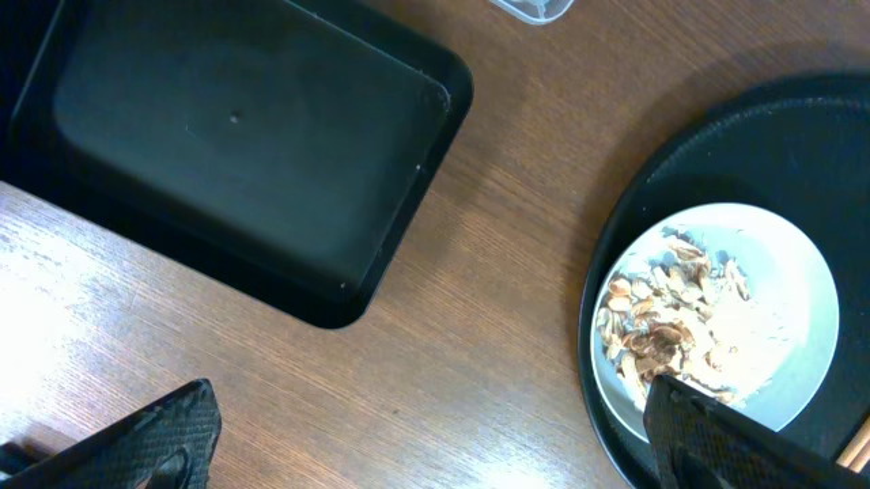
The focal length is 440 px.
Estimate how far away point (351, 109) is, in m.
0.296
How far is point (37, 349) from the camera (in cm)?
30.2
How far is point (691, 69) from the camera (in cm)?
31.4
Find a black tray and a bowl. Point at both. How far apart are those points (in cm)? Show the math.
Black tray: at (234, 127), depth ≈ 29.2 cm
Bowl: at (738, 231), depth ≈ 32.2 cm
Difference in the image plane ≈ 36.3 cm
Depth difference = 32.2 − 29.2 = 3.0 cm
Distance = √(difference in the image plane² + depth difference²) = √(36.3² + 3.0²) = 36.4 cm
